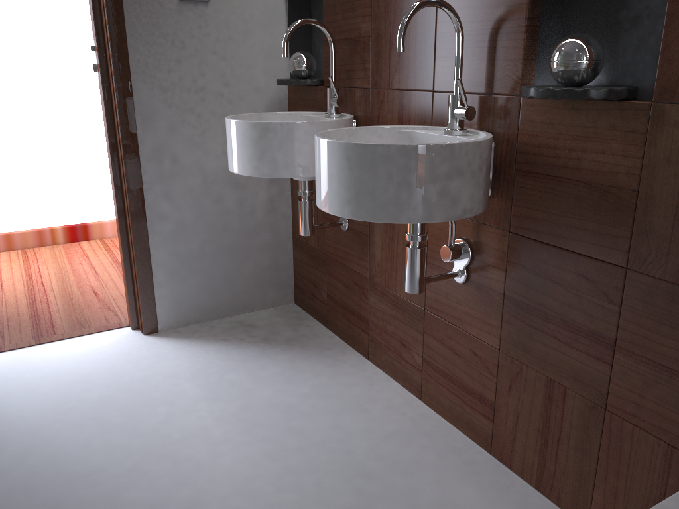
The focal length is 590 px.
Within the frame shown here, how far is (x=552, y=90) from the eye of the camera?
112cm

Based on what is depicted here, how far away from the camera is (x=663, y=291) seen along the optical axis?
1.10 meters

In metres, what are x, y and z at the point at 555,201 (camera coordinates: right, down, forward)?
(0.47, -0.12, 1.28)

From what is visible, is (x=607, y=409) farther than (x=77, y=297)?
No

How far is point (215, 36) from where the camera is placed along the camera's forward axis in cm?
219

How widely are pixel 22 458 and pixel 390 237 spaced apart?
1.23 m

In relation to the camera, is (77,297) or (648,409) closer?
(648,409)

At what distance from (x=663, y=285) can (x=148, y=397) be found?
1.52 m

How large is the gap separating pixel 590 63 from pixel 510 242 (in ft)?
1.48

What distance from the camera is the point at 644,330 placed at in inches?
45.0

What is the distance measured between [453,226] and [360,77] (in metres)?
0.66

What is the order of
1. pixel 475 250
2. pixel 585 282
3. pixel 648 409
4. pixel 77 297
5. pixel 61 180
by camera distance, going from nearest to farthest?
pixel 648 409 < pixel 585 282 < pixel 475 250 < pixel 77 297 < pixel 61 180

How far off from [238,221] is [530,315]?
1.37 metres

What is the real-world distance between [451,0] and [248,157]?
2.37 ft

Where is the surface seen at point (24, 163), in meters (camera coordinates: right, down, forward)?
(-1.81, -0.52, 3.38)

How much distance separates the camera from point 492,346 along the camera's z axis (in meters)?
1.54

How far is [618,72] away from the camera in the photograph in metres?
1.23

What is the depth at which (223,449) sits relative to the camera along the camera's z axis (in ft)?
5.41

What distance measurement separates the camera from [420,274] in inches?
58.8

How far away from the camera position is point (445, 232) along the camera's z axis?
164 cm

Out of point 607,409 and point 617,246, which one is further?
point 607,409

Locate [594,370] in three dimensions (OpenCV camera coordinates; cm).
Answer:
(55, 25, 126)

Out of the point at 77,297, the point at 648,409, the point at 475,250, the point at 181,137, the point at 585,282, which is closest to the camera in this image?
the point at 648,409
